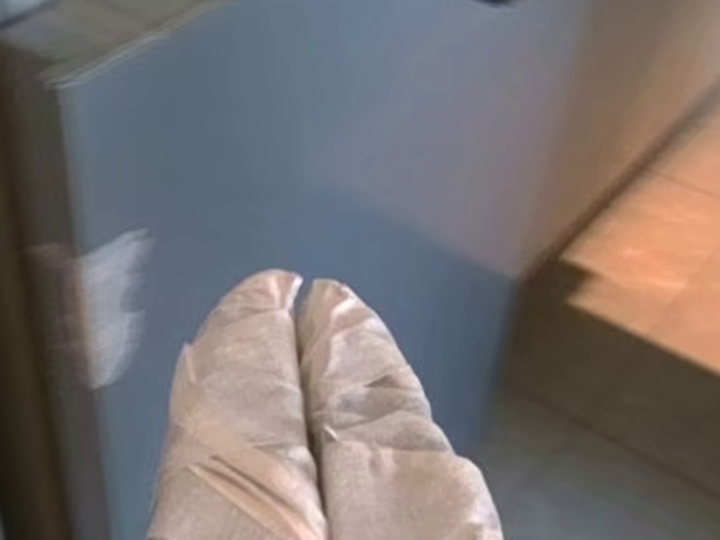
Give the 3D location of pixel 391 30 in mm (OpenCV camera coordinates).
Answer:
(14, -150, 717)

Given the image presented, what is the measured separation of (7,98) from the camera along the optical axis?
1.718 ft

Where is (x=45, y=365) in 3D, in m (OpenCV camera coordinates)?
(-0.191, 0.056, 0.636)

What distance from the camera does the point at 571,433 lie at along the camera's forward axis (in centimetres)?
142.1

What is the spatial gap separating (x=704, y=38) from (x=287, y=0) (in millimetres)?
1233

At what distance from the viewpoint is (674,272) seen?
5.541 feet

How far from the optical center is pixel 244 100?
60.9 centimetres

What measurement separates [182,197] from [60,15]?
0.395 ft

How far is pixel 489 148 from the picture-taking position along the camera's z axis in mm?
958

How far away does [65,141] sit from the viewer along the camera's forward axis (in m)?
0.505

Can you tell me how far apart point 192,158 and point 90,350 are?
0.391ft

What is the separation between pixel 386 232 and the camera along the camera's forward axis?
33.49 inches

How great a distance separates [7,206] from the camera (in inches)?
22.59

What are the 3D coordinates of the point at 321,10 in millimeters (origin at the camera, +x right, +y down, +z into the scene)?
(-26, -146, 638)

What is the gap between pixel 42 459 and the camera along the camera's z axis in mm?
703
